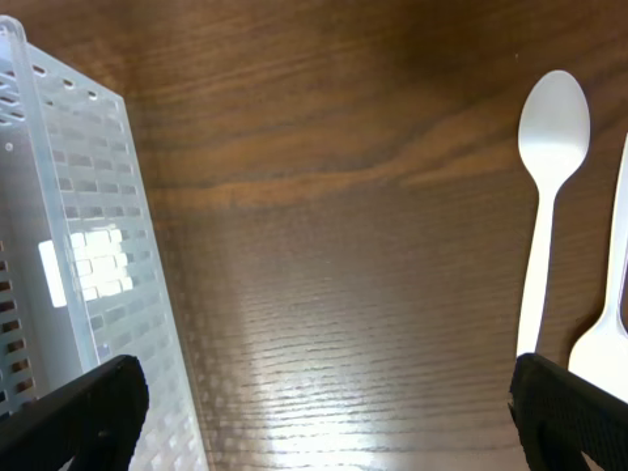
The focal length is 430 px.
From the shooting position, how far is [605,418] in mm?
64

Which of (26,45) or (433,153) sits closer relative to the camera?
(26,45)

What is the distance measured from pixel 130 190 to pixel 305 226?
10.9 cm

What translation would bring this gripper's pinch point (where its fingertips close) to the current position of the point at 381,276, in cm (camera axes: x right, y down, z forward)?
(3.9, -1.0, 16.0)

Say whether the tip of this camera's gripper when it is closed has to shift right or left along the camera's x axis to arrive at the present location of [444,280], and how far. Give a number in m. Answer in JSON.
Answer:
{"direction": "right", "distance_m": 0.075}

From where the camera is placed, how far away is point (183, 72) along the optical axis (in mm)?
266

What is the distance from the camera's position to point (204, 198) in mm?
270

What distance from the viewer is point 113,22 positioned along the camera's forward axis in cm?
27.2

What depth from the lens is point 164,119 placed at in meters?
0.27

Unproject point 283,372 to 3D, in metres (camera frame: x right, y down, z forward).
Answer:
(-0.019, 0.087, 0.270)

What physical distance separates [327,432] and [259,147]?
7.24 inches

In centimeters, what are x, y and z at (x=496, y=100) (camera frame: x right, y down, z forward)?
(10.3, -7.6, 23.7)

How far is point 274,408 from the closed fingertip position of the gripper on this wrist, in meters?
0.20

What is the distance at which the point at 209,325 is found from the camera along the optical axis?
276mm

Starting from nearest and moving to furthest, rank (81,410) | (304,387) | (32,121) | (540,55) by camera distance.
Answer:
(81,410) < (32,121) < (540,55) < (304,387)

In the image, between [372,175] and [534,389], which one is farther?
[372,175]

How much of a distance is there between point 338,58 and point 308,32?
0.080 feet

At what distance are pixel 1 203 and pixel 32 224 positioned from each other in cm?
2.4

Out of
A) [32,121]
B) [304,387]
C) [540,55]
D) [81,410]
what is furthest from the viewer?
[304,387]

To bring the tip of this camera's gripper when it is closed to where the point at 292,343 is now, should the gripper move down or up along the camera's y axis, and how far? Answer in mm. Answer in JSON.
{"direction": "down", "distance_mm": 33}

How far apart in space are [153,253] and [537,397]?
23.8 centimetres

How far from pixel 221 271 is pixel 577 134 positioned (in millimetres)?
222

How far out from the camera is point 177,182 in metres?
0.27

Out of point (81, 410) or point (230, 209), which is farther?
point (230, 209)

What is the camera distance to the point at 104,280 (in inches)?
8.35

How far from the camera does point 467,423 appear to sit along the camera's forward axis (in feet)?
0.83

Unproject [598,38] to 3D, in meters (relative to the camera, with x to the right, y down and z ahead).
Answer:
(0.155, -0.107, 0.226)
